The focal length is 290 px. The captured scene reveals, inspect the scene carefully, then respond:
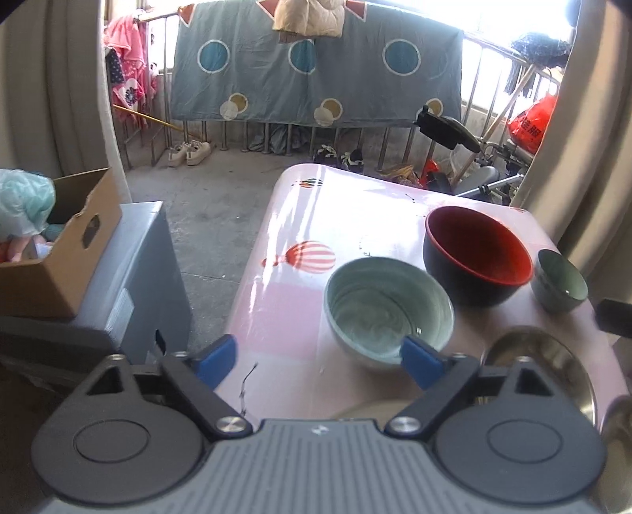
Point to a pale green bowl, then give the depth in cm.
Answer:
[389, 310], 29.8 cm

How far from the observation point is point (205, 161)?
5.578ft

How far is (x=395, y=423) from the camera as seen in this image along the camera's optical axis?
59 mm

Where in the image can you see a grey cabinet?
(146, 277)

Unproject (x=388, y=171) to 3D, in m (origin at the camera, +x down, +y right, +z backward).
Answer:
(-0.542, 0.394, -1.557)

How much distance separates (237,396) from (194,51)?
6.365ft

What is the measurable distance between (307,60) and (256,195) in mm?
842

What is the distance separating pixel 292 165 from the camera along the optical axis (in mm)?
1746

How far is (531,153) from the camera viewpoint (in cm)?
99.2

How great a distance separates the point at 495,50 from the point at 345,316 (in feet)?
6.019

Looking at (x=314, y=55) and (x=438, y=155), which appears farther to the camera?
(x=438, y=155)

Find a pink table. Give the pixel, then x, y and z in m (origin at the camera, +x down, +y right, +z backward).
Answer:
(300,308), at (0.045, -0.019, -0.335)

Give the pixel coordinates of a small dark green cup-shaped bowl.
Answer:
(559, 281)

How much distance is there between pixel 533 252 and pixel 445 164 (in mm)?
1385

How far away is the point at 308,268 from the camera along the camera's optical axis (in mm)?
383

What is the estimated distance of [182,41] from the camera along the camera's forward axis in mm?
1284

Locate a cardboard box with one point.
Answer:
(59, 257)

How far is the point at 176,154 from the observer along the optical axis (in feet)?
5.331

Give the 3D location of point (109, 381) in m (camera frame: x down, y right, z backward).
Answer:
(0.037, -0.069, -0.075)

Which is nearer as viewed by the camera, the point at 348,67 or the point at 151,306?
the point at 151,306

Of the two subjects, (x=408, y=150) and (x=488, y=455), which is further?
(x=408, y=150)

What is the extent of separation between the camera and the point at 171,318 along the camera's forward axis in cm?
68.7
